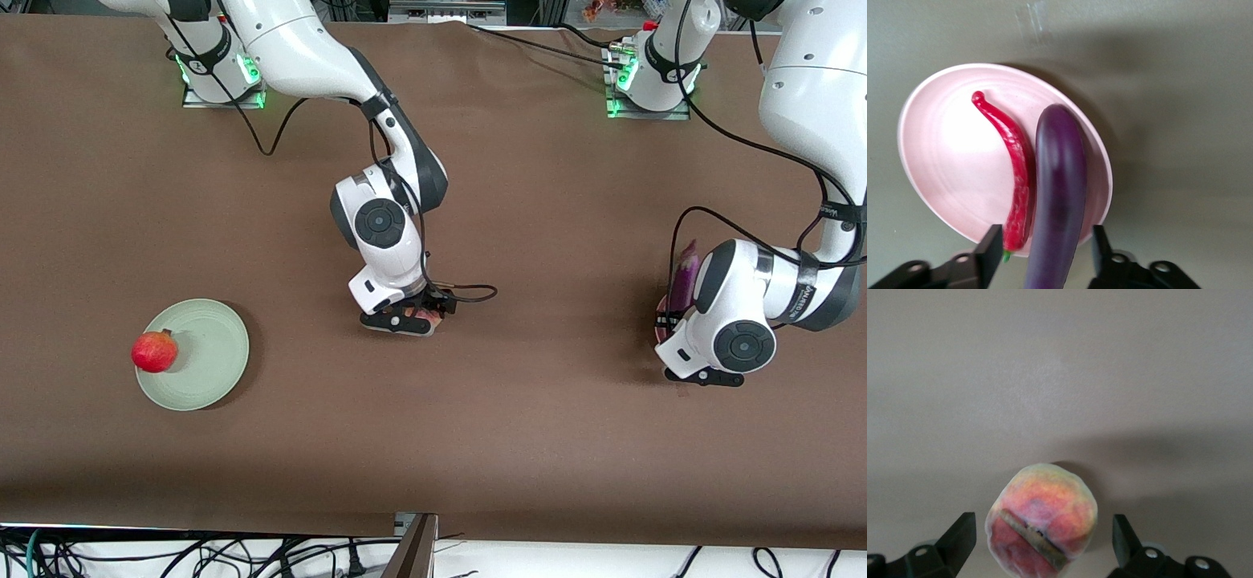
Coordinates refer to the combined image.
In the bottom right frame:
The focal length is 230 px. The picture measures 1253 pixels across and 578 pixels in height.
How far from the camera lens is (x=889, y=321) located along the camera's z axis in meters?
0.21

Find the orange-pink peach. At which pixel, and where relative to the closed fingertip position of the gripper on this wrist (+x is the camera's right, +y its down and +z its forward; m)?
(1042, 520), offset (-0.001, -0.008, -0.023)

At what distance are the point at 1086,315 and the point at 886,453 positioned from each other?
0.22 metres

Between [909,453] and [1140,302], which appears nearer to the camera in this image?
[1140,302]

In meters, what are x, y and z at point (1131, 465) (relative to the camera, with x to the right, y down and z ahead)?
(0.058, 0.026, 0.191)

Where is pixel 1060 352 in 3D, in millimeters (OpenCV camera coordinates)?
(-1, -68, 193)

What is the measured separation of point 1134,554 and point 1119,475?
87 millimetres

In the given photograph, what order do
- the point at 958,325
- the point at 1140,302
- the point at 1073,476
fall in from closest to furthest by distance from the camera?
the point at 1073,476 < the point at 1140,302 < the point at 958,325

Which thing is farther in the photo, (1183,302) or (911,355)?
(911,355)

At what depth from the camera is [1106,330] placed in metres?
0.19

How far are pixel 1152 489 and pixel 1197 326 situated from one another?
13.2 centimetres

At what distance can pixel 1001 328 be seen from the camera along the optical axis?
0.20m

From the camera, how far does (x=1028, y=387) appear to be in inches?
7.82

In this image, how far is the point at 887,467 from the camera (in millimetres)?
221

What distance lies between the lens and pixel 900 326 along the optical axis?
0.688ft

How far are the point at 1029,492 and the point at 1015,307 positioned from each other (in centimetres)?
15.4

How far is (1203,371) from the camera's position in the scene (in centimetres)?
17.9

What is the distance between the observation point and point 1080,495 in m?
0.15
